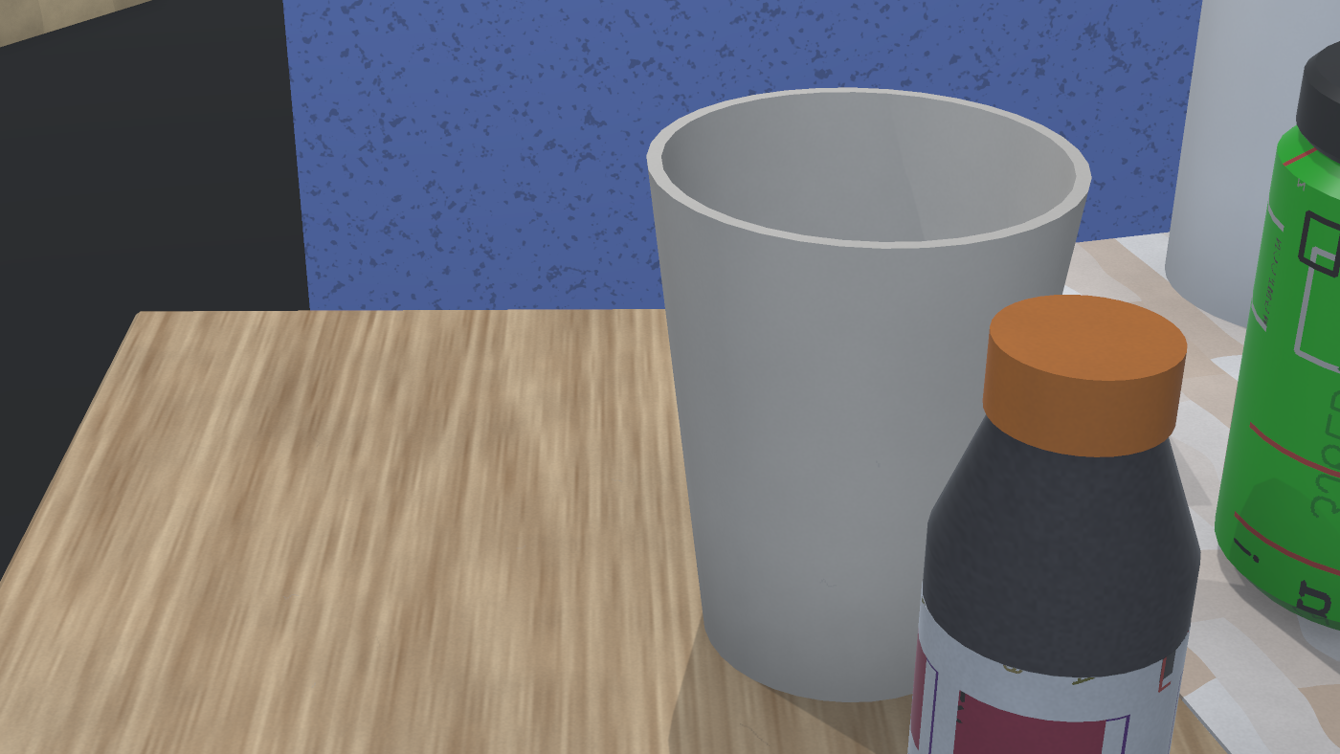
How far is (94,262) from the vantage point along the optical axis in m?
2.42

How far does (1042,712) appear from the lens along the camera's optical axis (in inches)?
11.77

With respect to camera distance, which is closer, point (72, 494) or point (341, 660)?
point (341, 660)

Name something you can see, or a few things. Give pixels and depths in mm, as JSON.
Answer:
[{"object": "bottle", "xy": [1061, 544], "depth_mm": 289}]

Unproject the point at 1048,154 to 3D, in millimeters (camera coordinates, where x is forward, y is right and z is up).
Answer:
(394, 79, 46)

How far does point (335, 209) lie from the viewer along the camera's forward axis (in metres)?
0.94

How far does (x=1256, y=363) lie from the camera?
42.3 cm

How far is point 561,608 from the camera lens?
1.430 feet

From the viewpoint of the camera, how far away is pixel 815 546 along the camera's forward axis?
0.38 meters

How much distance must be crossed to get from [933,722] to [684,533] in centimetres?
15.6

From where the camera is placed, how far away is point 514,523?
0.47 metres

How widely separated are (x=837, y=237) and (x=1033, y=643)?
0.15m

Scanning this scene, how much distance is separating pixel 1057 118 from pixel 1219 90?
384 mm

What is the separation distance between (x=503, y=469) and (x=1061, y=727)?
0.22 m

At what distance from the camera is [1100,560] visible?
0.29 m

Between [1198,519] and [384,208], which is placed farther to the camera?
[384,208]

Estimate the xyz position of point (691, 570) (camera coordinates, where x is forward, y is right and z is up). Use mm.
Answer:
(450, 5, -46)

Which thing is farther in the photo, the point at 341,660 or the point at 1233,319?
the point at 1233,319
